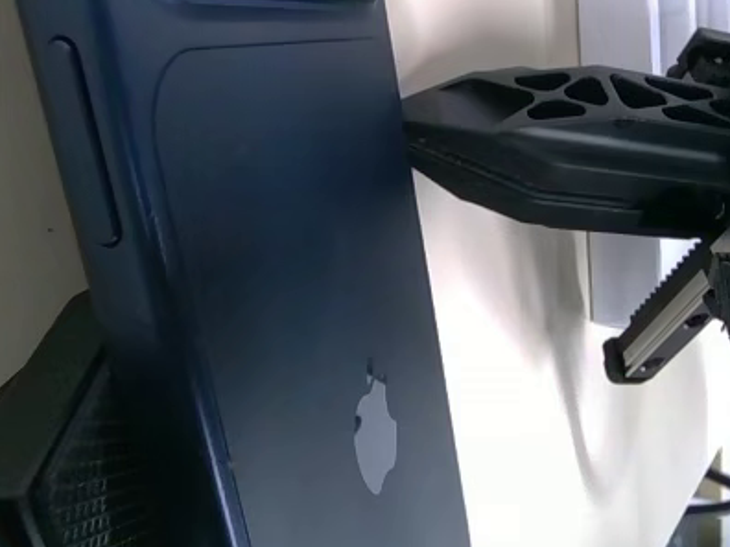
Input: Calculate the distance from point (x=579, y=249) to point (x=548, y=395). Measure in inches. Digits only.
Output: 1.7
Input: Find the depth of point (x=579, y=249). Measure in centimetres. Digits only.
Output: 20.8
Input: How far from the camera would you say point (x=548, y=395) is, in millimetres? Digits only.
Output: 201
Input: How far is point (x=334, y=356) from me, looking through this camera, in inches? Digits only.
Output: 3.7
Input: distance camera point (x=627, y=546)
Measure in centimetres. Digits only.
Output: 26.1
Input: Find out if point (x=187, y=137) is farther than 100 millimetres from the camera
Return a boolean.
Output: False
